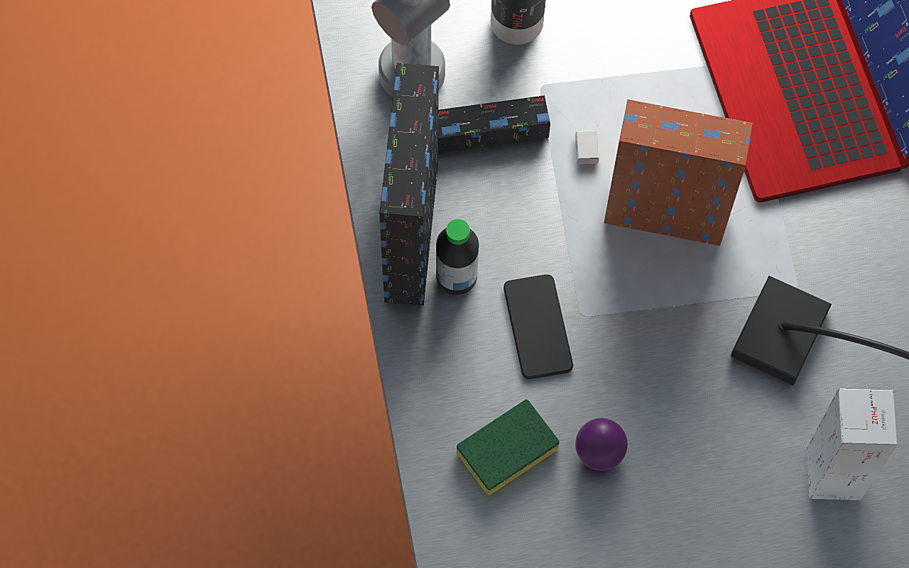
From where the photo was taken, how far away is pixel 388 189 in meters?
2.334

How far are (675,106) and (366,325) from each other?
0.790 metres

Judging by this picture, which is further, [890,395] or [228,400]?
[228,400]

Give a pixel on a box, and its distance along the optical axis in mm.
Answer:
(410, 183), 2337 mm

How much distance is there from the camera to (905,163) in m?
2.637

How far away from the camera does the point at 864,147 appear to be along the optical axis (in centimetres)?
265.3

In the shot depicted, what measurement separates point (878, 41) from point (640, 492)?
0.736 m

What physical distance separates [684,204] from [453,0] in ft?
1.617

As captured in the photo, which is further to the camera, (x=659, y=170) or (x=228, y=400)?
(x=228, y=400)

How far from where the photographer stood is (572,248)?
2600 millimetres

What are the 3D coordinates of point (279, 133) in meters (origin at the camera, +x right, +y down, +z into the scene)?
(-0.310, -0.266, 3.400)

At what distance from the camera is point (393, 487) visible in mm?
3134

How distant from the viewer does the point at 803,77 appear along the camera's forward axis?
8.856 feet

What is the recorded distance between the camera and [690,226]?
2570 mm

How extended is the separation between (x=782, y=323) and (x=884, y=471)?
23.1 centimetres

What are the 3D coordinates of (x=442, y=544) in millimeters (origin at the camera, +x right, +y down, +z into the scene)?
(-16, 329, 2428)

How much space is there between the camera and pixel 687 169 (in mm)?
2430

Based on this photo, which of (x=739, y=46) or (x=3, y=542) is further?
(x=3, y=542)
